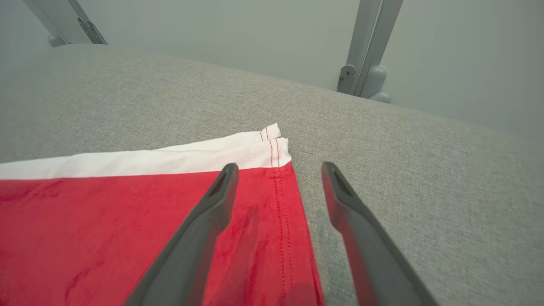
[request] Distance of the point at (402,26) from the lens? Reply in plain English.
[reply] 36.6 cm.
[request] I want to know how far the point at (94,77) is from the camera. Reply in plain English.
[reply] Maybe 26.8 cm.
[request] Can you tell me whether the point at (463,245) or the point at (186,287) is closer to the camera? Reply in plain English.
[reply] The point at (186,287) is closer.
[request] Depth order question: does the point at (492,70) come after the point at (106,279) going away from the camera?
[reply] yes
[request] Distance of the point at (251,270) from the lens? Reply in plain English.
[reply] Depth: 12.6 cm.
